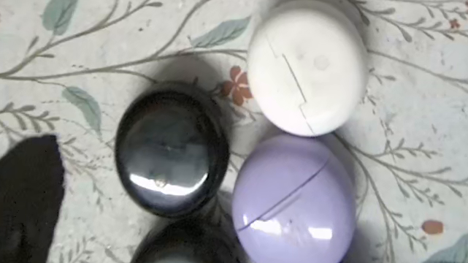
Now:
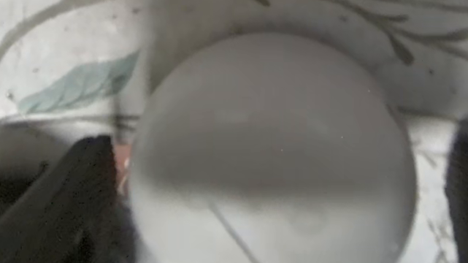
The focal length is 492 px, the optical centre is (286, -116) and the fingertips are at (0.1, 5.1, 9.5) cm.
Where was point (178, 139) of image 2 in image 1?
[271, 33]
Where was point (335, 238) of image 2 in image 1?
[333, 74]
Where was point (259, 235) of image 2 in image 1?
[301, 71]
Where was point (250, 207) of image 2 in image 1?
[298, 56]
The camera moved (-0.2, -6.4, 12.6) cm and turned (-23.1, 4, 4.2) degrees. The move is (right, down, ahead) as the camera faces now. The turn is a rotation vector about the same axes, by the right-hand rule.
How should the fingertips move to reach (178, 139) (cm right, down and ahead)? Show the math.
In image 1: (271, 33)
Lens distortion: small
With the camera's turn undone = (271, 33) rotated by (23.1, -4, -4.2) degrees = (241, -168)
Shift in y = -168 - 139 = -307 px
Pixels from centre = -168 - (-116) = -52 px
Depth = (focal length · move down - pixels from centre · move ahead) / shift = (492 · (-6.4) - (-52) · 12.6) / (-307) = (-3148.8 - (-655.2)) / (-307) = -2493.6 / (-307) = 8.1 cm
Right of the camera ≈ -1.8 cm
Down from the camera ≈ 3.9 cm
From the fingertips = (right, down, depth) - fingertips = (-1.8, 3.9, 8.1) - (0.1, 5.1, 9.5) = (-1.9, -1.2, -1.4) cm
Would the fingertips close on that exact spot? maybe
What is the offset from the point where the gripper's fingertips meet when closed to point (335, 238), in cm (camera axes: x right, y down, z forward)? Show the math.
In image 1: (333, 74)
Lens distortion: small
With the camera's turn undone = (333, 74) rotated by (23.1, -4, -4.2) degrees = (302, -136)
Shift in y = -136 - 238 = -374 px
Pixels from centre = -136 - (-116) = -20 px
Depth = (focal length · move down - pixels from centre · move ahead) / shift = (492 · (-6.4) - (-20) · 12.6) / (-374) = (-3148.8 - (-252)) / (-374) = -2896.8 / (-374) = 7.7 cm
Right of the camera ≈ 0.8 cm
Down from the camera ≈ 5.2 cm
From the fingertips = (right, down, depth) - fingertips = (0.8, 5.2, 7.7) - (0.1, 5.1, 9.5) = (0.7, 0.1, -1.8) cm
Would the fingertips close on that exact spot? yes
